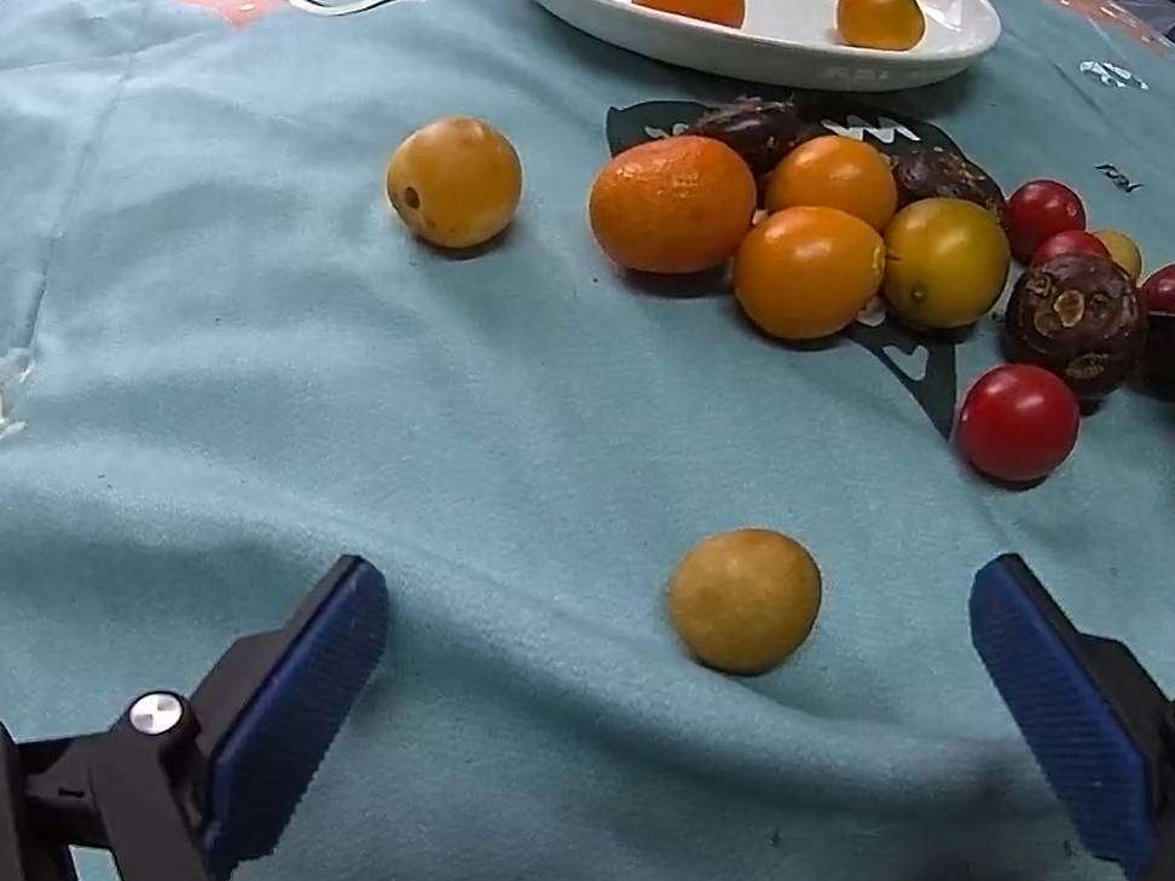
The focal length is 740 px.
Is the breadth of the orange near (673, 207) smaller than 2 cm? Format: JSON
Answer:
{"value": false}
Please report the distance between the lens and the dark brown fruit near (1076, 317). I need it in centimeters. Format: JSON
Answer:
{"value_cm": 18.5}
